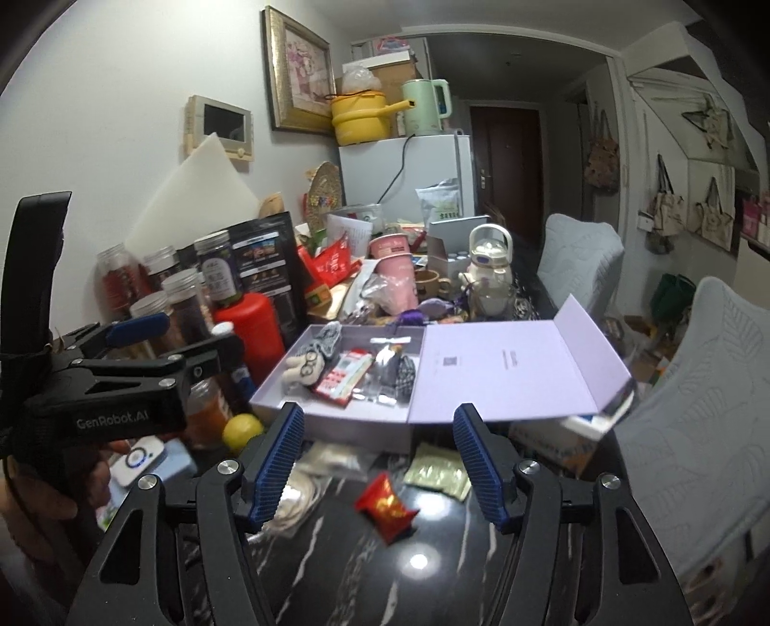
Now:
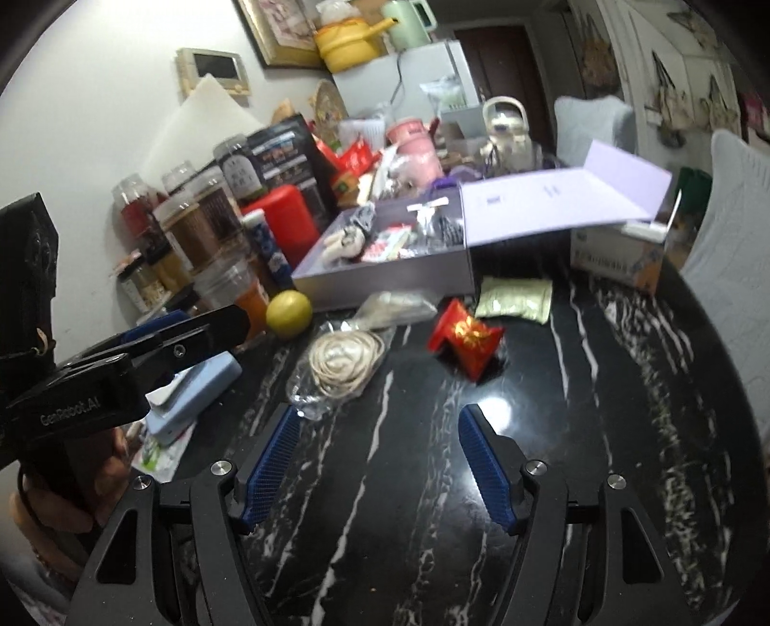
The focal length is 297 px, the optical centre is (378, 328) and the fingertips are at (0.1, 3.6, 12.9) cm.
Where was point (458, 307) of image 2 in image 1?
[385, 483]
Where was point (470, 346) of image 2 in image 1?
[386, 521]
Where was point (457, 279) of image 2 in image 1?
[395, 442]
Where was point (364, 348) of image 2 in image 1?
[302, 494]
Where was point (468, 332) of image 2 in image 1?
[387, 510]
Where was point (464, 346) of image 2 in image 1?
[382, 519]
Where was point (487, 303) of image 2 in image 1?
[415, 471]
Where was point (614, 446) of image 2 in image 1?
[486, 614]
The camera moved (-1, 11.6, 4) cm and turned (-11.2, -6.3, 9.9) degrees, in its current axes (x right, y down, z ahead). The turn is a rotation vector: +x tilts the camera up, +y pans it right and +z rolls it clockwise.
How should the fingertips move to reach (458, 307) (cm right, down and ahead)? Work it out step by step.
Same point in image 1: (385, 483)
Lens distortion: too large to triangulate
Depth by eye: about 26.1 cm
Right of the camera: about 7.2 cm
Down from the camera: about -1.8 cm
Offset = (right, down, depth) - fingertips = (7.2, -1.8, 26.1) - (0.1, 3.6, 12.9) = (7.1, -5.4, 13.2) cm
If I closed now, would that point be between the fingertips? no
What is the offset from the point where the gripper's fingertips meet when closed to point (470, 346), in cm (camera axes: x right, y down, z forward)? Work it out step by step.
Same point in image 1: (386, 521)
Lens distortion: too large to triangulate
Depth by eye: about 23.4 cm
Right of the camera: about 7.5 cm
Down from the camera: about 1.5 cm
Offset = (right, down, depth) - fingertips = (7.5, 1.5, 23.4) - (0.1, 3.6, 12.9) = (7.4, -2.1, 10.5) cm
If I closed now, would that point be between the fingertips? no
